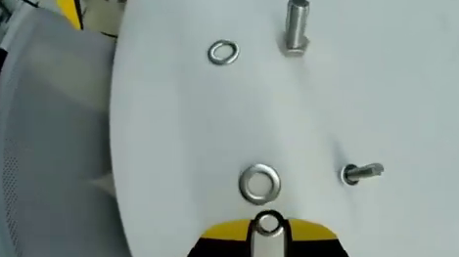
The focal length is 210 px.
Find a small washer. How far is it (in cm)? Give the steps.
Pixel: (254, 169)
Edges: (252, 165), (267, 202)
Apparent size = √((267 − 252)² + (202 − 165)²) = 40 px
Physical size ≈ 3.5 cm
Distance from the camera = focal length × physical size ÷ apparent size = 210 × 3.5 ÷ 40 = 18.4 cm
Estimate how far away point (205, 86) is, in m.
0.202
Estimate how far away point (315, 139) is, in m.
0.182
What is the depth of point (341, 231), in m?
0.157
